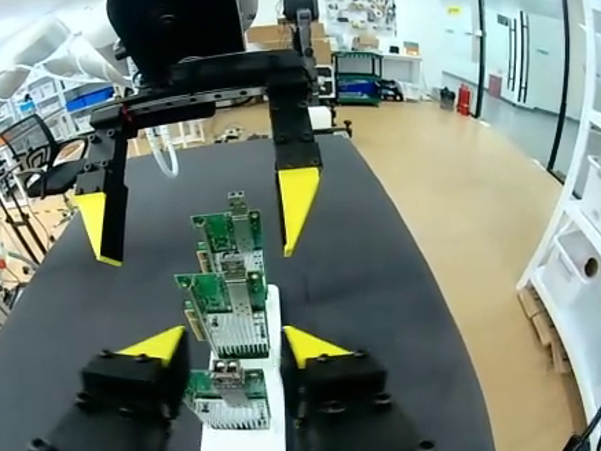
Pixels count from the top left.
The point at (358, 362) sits 3.1 inches from the camera.
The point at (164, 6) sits 3.8 inches from the camera.
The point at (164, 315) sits 13.2 inches from the camera.
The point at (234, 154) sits 28.0 inches from the camera.
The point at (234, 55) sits 5.6 inches from the camera.
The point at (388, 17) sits 130.1 inches from the camera.
